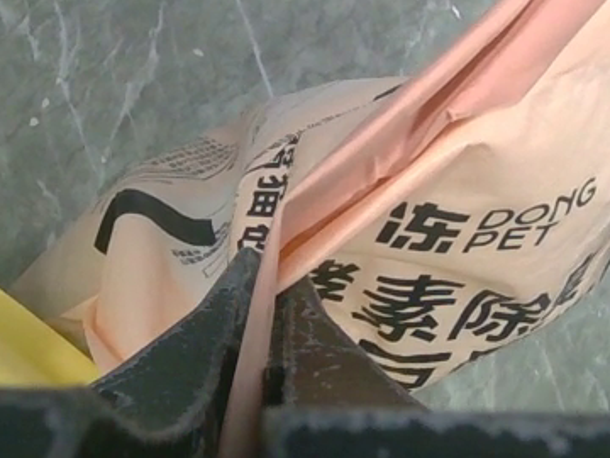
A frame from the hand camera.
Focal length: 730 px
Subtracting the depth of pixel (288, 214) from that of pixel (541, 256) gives 0.034 m.
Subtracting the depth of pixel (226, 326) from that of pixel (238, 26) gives 0.293 m.
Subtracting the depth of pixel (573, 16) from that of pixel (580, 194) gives 0.030 m.
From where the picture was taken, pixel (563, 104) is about 0.127 m away.
